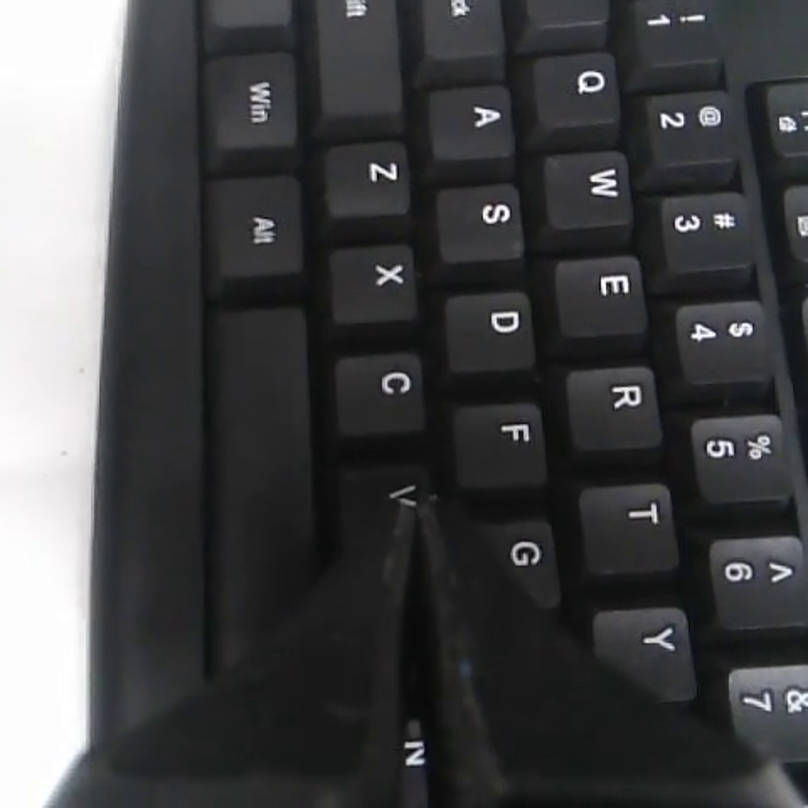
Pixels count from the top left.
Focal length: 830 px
Input: If we only count the gripper's forward direction, how far is the keyboard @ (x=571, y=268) from the fingertips?
Output: 3.5 cm
Input: How far do the fingertips need to slide left or right to match up with the keyboard?
Output: right: 2.7 cm
